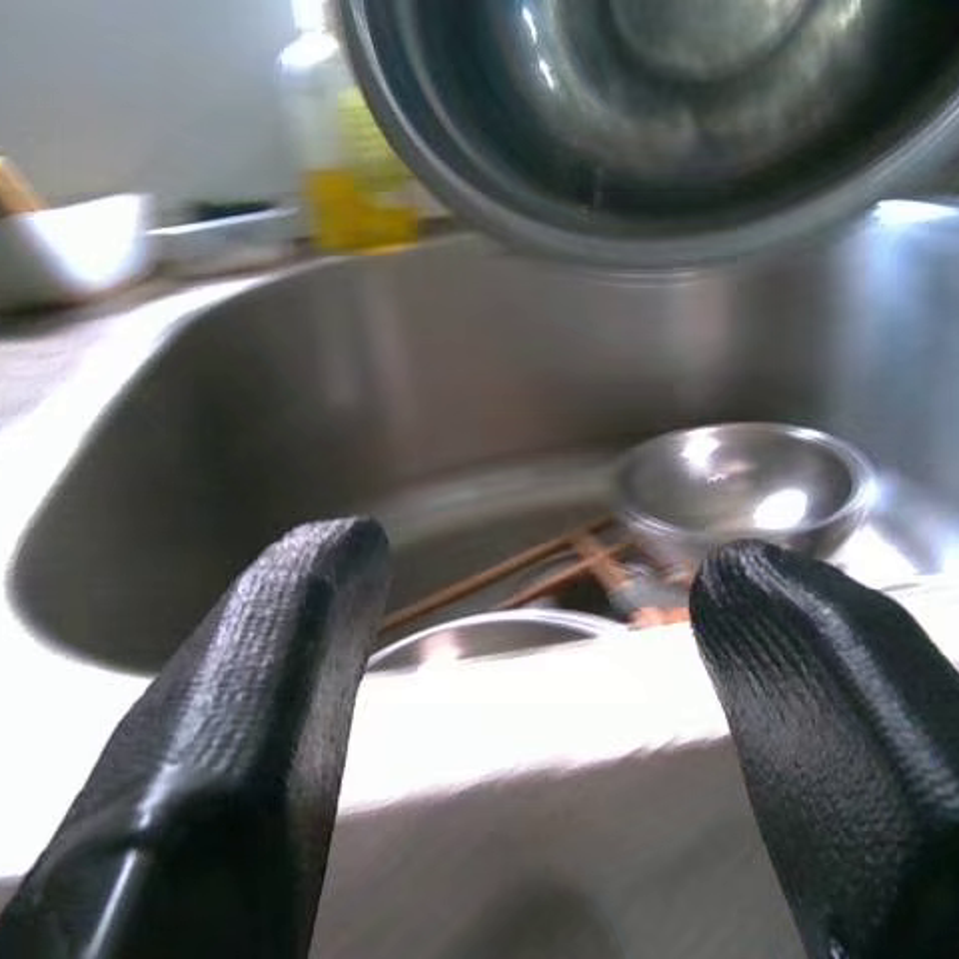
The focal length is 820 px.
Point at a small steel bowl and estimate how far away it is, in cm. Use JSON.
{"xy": [794, 488], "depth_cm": 50.9}
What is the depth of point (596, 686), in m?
0.133
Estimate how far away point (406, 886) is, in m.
0.105
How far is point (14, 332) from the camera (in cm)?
45.9
